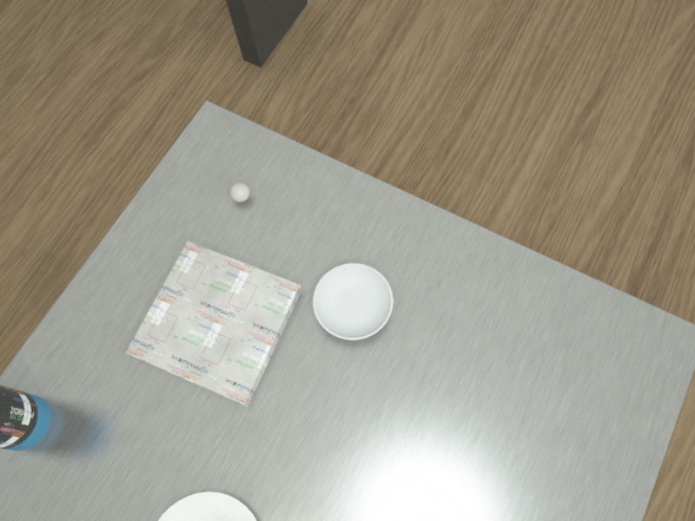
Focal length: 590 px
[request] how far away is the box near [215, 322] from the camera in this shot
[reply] 97 cm
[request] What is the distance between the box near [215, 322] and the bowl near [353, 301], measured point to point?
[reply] 23 cm
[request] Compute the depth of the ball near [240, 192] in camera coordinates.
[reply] 105 cm
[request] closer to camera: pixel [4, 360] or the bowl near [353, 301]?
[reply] the bowl near [353, 301]
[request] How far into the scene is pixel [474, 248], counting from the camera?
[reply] 103 cm
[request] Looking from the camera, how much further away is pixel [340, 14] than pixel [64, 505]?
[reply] 126 cm
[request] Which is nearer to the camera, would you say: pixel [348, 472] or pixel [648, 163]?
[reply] pixel [348, 472]
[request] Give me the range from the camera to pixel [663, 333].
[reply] 97 cm
